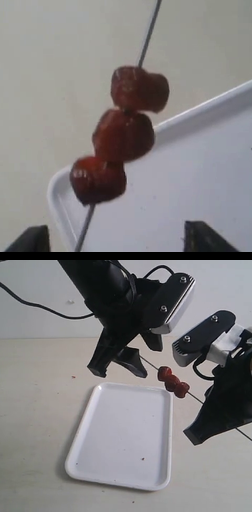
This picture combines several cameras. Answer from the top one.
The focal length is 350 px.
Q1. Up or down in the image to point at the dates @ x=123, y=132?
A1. Up.

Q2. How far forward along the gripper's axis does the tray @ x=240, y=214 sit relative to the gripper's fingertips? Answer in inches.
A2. 6.2 inches.

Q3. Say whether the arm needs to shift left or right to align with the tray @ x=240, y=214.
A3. Right.

